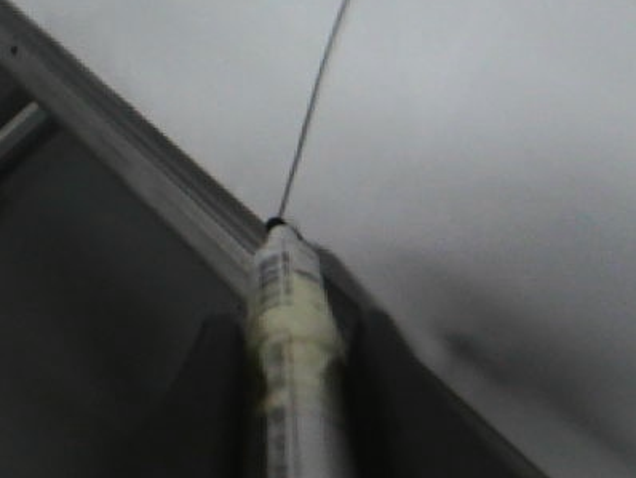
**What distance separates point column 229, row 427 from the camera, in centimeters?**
8.7 centimeters

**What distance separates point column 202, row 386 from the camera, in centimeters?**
9.5 centimeters

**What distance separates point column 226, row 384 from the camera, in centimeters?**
9.5 centimeters

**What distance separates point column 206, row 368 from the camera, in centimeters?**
9.9 centimeters

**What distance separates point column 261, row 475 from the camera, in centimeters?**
8.3 centimeters

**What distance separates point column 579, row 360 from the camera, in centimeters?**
14.5 centimeters

